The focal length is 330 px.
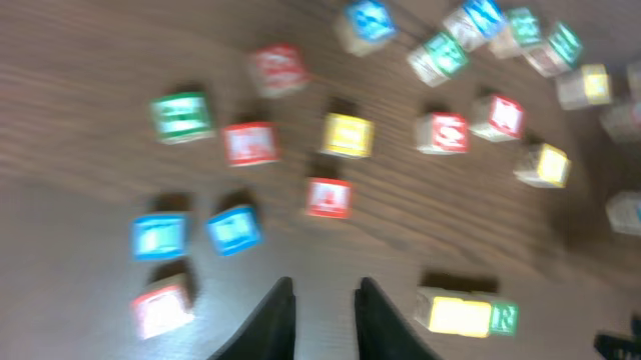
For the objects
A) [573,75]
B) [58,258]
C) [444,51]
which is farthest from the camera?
[573,75]

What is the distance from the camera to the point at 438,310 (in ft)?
0.934

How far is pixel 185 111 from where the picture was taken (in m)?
0.235

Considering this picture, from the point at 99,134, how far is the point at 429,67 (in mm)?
282

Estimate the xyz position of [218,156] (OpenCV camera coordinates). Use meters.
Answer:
(-0.086, -0.020, 0.270)

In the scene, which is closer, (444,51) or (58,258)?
(58,258)

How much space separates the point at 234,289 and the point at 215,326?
3.4 cm

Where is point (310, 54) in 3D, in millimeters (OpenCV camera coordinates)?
(-11, -112, 289)

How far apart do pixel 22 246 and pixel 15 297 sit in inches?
1.47

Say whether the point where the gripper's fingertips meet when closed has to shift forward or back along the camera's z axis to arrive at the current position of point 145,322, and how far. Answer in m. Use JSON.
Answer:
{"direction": "forward", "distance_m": 0.134}

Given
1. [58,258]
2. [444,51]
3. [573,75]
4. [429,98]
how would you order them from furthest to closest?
1. [573,75]
2. [429,98]
3. [444,51]
4. [58,258]

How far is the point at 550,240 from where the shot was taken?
0.350 meters

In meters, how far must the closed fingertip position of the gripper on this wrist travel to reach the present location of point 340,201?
0.168

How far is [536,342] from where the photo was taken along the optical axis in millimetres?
346

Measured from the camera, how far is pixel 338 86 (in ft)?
0.966

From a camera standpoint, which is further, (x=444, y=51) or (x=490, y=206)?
(x=490, y=206)

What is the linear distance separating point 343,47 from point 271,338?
0.896 feet

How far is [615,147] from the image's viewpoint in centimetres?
37.3

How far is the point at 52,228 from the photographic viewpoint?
0.793ft

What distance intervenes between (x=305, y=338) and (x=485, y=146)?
25.5cm

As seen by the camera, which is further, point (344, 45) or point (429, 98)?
point (429, 98)

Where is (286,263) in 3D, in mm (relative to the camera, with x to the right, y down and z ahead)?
(-31, 72, 283)

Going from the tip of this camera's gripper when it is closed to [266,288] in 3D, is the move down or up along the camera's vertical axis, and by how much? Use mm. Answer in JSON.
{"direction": "down", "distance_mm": 59}

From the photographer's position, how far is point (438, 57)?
0.285 metres

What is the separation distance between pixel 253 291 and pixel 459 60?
0.271 meters

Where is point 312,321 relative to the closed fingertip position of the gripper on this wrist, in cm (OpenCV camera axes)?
(-0.8, 9.2, 19.4)

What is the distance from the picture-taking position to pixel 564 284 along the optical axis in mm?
355
